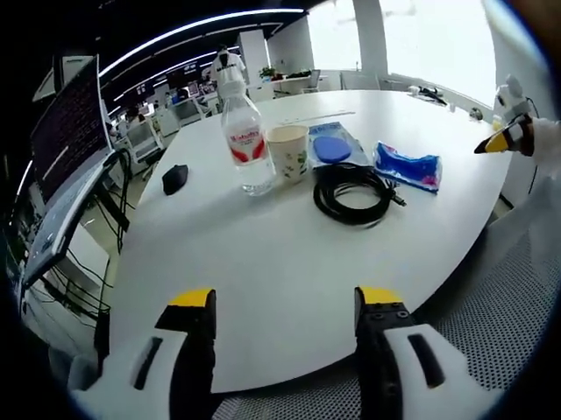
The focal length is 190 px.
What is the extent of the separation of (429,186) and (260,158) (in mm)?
283

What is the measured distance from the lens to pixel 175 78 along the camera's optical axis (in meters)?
2.13

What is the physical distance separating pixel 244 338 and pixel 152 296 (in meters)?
0.14

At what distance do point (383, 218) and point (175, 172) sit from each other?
407 mm

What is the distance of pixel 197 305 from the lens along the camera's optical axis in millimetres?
79

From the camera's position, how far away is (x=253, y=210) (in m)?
0.27

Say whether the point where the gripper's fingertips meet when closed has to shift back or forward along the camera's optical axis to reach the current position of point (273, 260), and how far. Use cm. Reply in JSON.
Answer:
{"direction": "forward", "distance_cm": 7.8}

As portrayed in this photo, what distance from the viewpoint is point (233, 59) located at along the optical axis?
1953mm

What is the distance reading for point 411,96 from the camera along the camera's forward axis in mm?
1014

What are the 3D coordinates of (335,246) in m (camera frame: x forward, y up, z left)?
(0.204, -0.043, -0.057)

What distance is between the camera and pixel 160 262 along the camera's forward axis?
215mm

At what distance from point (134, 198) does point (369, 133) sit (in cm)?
283.1

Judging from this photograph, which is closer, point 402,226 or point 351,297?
point 351,297

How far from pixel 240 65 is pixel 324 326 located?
10.049ft

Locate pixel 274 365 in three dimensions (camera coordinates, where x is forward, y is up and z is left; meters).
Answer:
(0.118, -0.137, 0.009)

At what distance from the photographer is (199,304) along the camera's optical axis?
81mm

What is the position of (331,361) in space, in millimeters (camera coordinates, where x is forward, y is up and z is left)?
(113, -131, -39)

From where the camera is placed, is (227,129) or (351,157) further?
(351,157)

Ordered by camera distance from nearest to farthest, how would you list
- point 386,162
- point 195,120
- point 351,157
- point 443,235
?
point 443,235 < point 386,162 < point 351,157 < point 195,120

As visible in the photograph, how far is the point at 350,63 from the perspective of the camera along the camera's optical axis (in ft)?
8.64

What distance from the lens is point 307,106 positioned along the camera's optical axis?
73.3cm

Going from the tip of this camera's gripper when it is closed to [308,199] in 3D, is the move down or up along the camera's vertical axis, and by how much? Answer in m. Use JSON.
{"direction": "up", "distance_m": 0.063}

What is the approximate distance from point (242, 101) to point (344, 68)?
4.01 m

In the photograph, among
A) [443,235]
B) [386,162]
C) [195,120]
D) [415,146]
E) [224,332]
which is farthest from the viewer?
[195,120]

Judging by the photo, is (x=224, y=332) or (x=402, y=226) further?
(x=402, y=226)

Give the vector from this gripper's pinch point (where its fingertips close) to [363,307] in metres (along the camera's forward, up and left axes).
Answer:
(-0.040, -0.004, -0.045)

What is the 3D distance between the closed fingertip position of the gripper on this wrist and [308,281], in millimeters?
64
